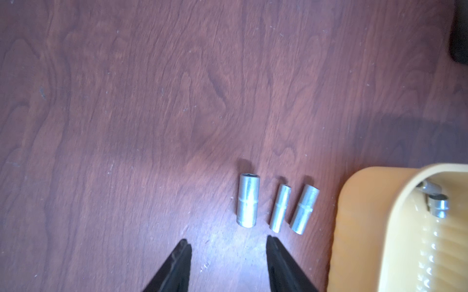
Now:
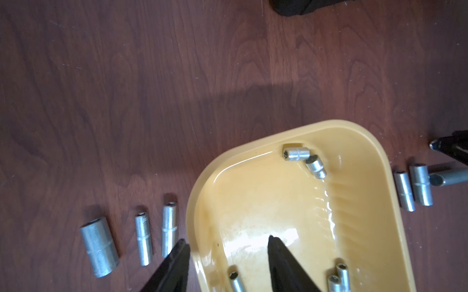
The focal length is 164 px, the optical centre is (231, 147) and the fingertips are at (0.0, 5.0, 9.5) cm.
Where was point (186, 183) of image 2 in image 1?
[325, 173]
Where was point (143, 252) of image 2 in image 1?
[277, 219]
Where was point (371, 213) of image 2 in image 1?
out of view
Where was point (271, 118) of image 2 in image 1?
[412, 146]
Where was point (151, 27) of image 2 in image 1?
[349, 25]
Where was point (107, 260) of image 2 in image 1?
[253, 214]
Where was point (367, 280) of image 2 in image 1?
out of view
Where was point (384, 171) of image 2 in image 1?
out of view
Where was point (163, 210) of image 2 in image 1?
[305, 188]
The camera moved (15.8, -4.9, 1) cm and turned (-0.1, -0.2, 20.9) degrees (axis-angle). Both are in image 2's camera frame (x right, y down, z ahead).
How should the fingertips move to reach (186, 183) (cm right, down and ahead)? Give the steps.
Same point in image 1: (325, 173)
Lens distortion: small
Without the rotation = (325, 173) rotated by (0.1, 0.2, -20.9) degrees = (329, 137)
Shift in x = 329 − 186 = 143 px
Pixels from centre = 329 − 231 = 98 px
Depth = (focal length × move right − pixels from centre × move ahead) / shift = (164 × 15.8 − 98 × 1) / 143 = (2591.2 − 98) / 143 = 2493.2 / 143 = 17.4 cm
Right of the camera ≈ -4.8 cm
Down from the camera ≈ 3.6 cm
Offset = (right, down, depth) − fingertips = (-4.8, 3.6, 17.4) − (0.0, 5.0, 9.5) = (-4.8, -1.4, 7.9) cm
Would closing now pinch that exact spot? no
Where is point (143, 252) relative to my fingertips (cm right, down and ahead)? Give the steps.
Same point in image 1: (277, 219)
Lens distortion: small
Without the rotation = (277, 219) rotated by (0.1, 0.2, -20.9) degrees = (300, 197)
Shift in x = 300 − 143 = 157 px
Pixels from centre = 300 − 231 = 69 px
Depth = (focal length × move right − pixels from centre × move ahead) / shift = (164 × 15.8 − 69 × 1) / 157 = (2591.2 − 69) / 157 = 2522.2 / 157 = 16.1 cm
Right of the camera ≈ -8.6 cm
Down from the camera ≈ 9.6 cm
Offset = (right, down, depth) − fingertips = (-8.6, 9.6, 16.1) − (0.0, 5.0, 9.5) = (-8.6, 4.6, 6.6) cm
Would closing now pinch that exact spot? no
